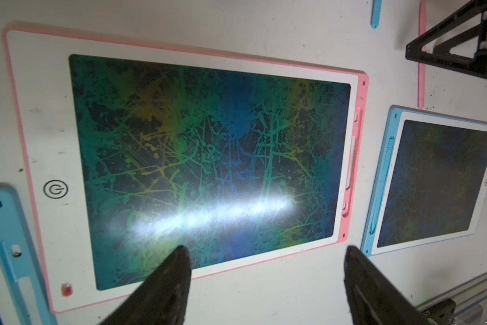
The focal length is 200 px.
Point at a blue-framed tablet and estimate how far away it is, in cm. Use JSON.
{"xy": [439, 152], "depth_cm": 29.8}
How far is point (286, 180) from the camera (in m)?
0.211
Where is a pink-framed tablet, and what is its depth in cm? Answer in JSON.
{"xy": [200, 150], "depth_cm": 17.3}
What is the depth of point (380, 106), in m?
0.242
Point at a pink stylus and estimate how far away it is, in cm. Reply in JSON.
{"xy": [423, 2], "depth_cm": 23.8}
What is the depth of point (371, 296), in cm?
7.1
